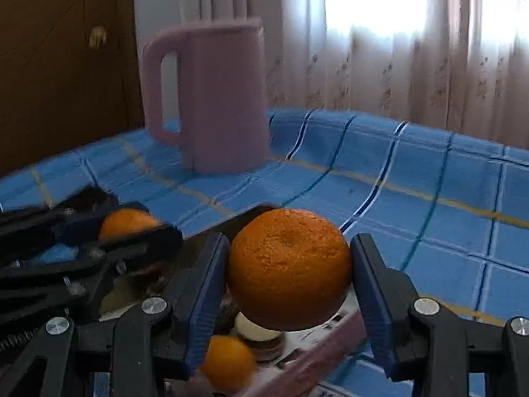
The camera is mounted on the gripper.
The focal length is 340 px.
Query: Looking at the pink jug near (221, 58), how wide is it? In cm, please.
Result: roughly 17.4 centimeters
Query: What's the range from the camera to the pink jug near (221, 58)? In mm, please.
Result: Around 427 millimeters.
